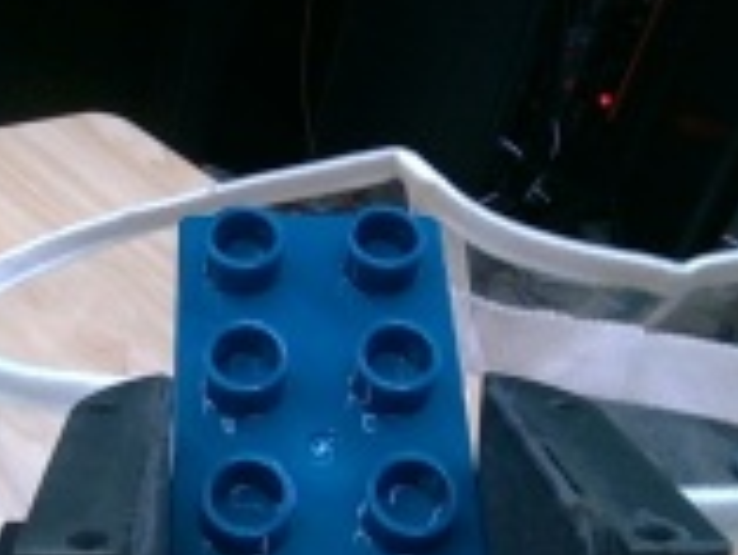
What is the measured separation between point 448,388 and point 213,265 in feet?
0.111

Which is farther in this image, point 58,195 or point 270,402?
point 58,195

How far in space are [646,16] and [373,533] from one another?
2124 mm

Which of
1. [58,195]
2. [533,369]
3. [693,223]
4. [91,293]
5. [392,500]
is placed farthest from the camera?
[693,223]

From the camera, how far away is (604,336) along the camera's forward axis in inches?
13.05

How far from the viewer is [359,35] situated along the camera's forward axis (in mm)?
1699

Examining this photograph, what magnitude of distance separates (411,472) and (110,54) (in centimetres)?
173.7

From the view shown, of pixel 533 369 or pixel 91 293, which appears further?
pixel 91 293

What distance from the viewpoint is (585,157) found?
2207 mm

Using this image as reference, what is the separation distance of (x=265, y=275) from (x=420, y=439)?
32 mm

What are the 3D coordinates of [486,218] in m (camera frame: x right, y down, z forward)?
(0.031, -0.015, 0.285)

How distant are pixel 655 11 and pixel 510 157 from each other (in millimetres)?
387

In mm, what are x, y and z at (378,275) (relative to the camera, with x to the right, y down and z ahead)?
(1, 0, 131)

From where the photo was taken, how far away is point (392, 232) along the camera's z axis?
0.469 feet

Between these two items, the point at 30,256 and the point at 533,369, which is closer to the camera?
the point at 30,256

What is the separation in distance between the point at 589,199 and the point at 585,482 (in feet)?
7.238

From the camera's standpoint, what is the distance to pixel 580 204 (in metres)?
2.237

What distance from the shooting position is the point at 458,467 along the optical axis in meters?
0.110

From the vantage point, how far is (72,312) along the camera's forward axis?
0.514 m

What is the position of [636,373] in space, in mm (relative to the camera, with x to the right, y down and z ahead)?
(85, 32, 341)

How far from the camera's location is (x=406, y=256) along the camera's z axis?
0.470 ft

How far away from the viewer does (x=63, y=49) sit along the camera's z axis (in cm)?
165.7

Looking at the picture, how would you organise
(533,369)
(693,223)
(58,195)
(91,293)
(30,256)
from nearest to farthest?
(30,256) < (533,369) < (91,293) < (58,195) < (693,223)
